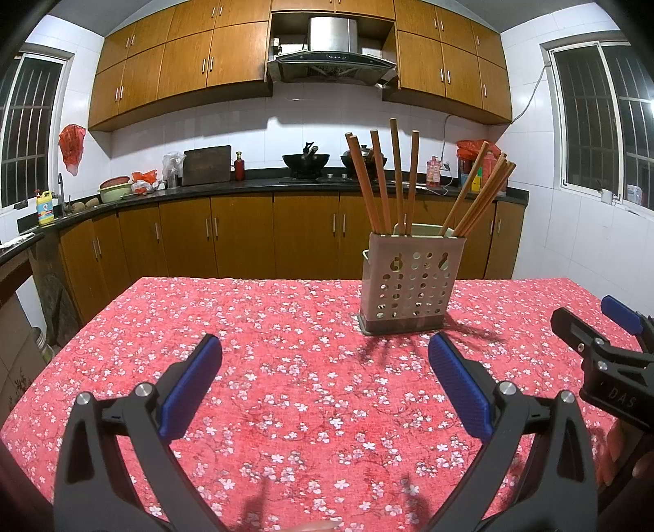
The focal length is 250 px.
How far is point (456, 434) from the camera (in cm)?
17.3
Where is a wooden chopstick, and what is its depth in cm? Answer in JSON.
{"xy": [387, 228], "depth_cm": 27.7}
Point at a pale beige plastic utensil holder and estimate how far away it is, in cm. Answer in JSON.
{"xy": [409, 274], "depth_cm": 30.2}
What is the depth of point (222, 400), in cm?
21.3
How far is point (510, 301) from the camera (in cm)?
41.0
